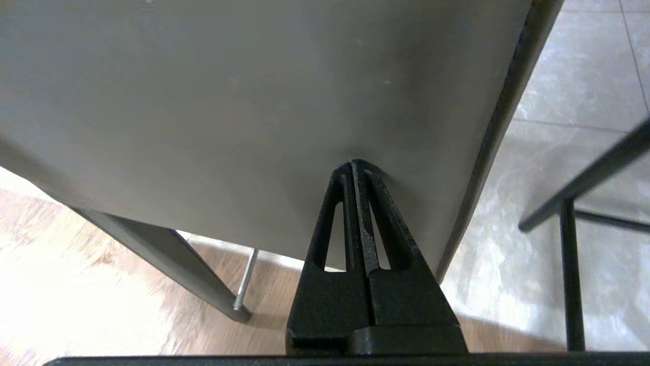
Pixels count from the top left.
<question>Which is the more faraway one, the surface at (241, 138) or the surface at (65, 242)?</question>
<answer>The surface at (65, 242), I'd say.</answer>
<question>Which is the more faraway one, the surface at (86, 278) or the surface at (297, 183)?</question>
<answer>The surface at (86, 278), I'd say.</answer>
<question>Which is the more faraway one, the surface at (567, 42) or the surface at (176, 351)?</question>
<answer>The surface at (567, 42), I'd say.</answer>
